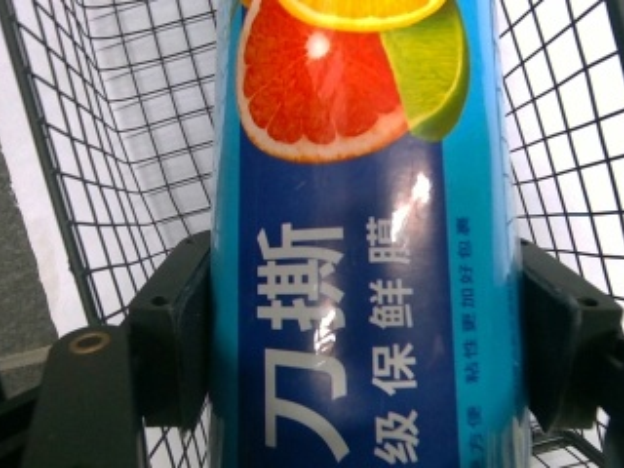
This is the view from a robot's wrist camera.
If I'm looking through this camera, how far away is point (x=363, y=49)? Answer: 6.3 centimeters.
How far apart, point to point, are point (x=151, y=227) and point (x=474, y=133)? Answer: 14.5 centimeters.
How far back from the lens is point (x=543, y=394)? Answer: 7.5 centimeters.
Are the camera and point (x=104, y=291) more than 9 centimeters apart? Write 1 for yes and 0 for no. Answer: 1
